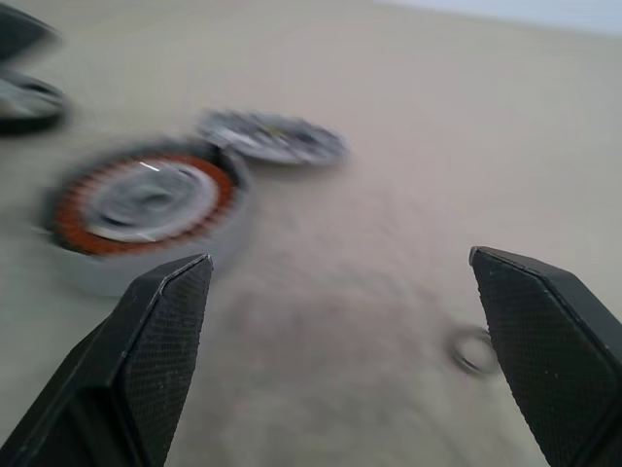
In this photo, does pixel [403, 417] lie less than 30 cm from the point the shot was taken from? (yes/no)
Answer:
yes
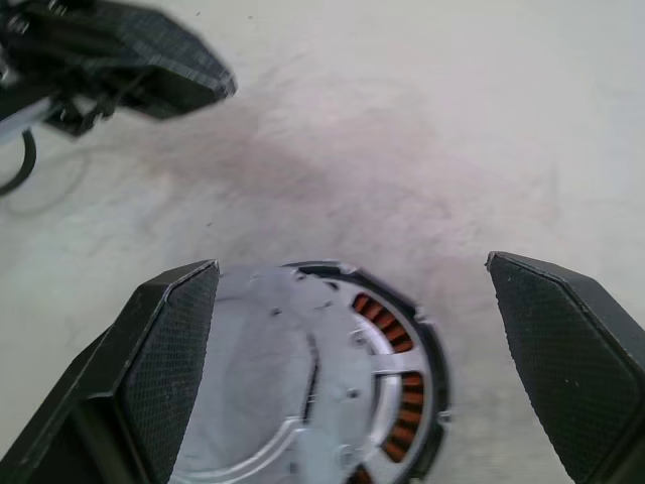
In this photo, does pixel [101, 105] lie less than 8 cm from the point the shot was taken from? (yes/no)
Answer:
no
